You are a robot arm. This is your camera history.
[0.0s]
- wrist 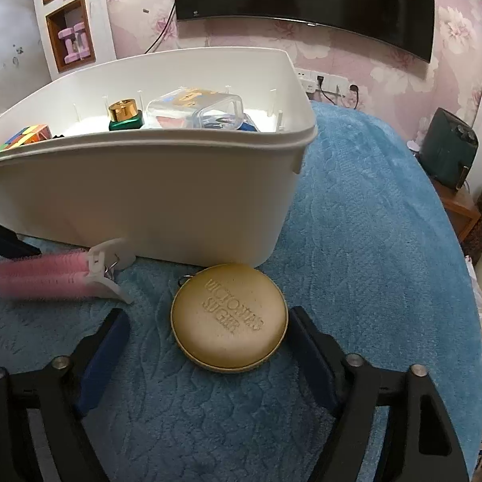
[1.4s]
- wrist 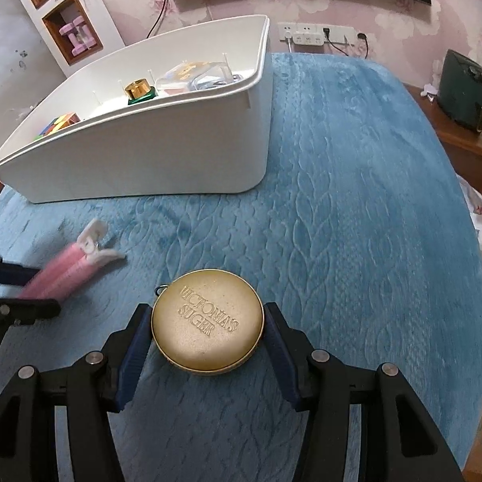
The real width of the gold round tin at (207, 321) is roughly 4.7 centimeters.
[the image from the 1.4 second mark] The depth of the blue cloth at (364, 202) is 13.9 centimeters.
